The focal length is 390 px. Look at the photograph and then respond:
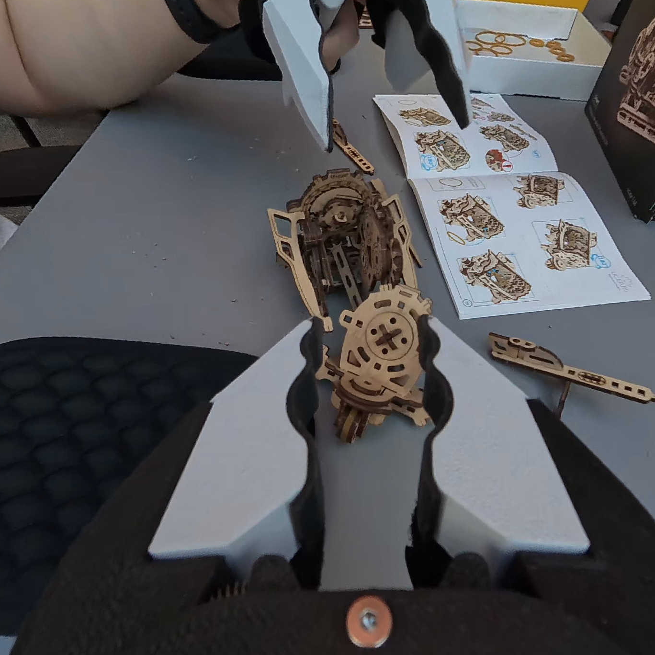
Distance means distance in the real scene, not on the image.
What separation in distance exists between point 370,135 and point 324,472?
0.32 meters

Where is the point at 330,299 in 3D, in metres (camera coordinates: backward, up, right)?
(-0.253, 0.017, 0.005)

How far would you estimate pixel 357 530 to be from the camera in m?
0.17

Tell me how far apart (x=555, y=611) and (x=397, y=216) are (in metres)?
0.22

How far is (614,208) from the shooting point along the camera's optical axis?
0.995 ft

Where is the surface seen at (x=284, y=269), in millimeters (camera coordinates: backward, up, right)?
(-271, 38, -26)

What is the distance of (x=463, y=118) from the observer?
8.32 inches

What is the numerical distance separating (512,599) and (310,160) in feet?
1.16

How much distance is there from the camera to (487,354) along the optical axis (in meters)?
0.22

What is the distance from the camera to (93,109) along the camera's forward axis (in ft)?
1.31

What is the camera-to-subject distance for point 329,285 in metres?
0.23

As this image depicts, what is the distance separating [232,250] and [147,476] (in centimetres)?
22.3

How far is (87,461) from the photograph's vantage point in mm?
178

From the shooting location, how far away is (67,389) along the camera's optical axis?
20.0 cm

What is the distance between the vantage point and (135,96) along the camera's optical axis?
0.39 meters

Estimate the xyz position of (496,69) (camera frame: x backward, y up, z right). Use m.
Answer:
(-0.409, 0.273, 0.184)

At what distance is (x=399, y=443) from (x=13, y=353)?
0.20 metres
